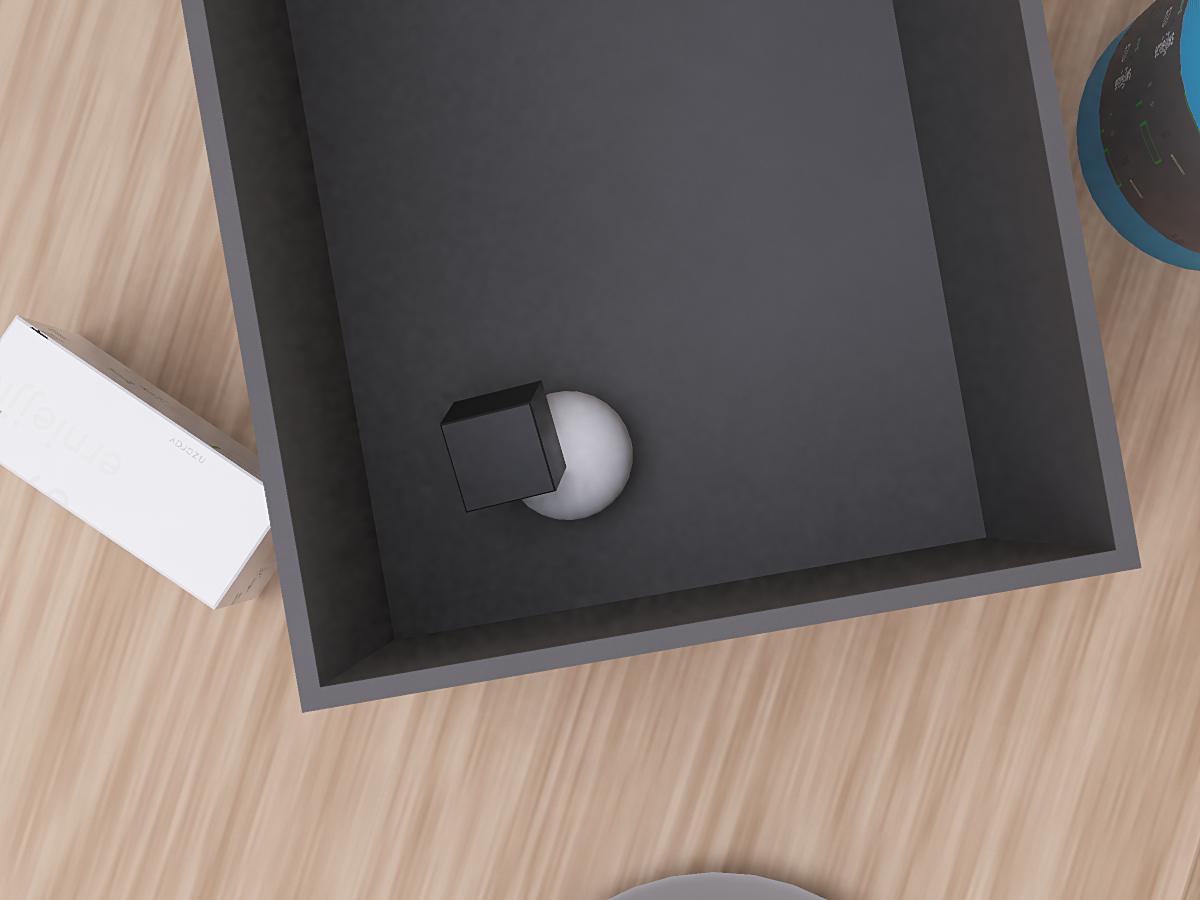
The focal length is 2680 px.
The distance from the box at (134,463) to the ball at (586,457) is 13.7 cm.
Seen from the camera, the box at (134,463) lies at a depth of 75.8 cm.
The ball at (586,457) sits 80.8 cm from the camera.
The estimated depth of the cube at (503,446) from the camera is 77.8 cm.
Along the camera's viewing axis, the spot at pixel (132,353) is 85.1 cm out.
